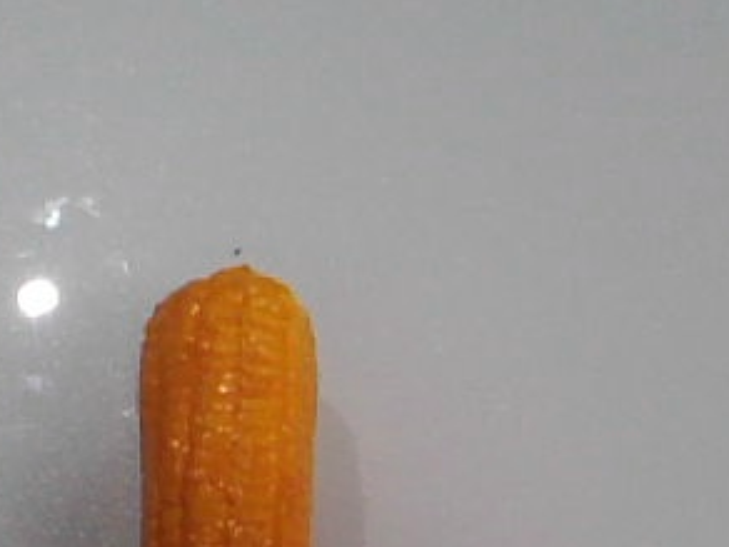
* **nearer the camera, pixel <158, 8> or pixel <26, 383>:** pixel <26, 383>
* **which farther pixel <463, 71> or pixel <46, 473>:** pixel <463, 71>
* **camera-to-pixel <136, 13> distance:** 40cm
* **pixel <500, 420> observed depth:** 33cm
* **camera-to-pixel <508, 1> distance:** 40cm
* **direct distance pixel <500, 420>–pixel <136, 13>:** 18cm
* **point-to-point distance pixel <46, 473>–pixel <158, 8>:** 16cm
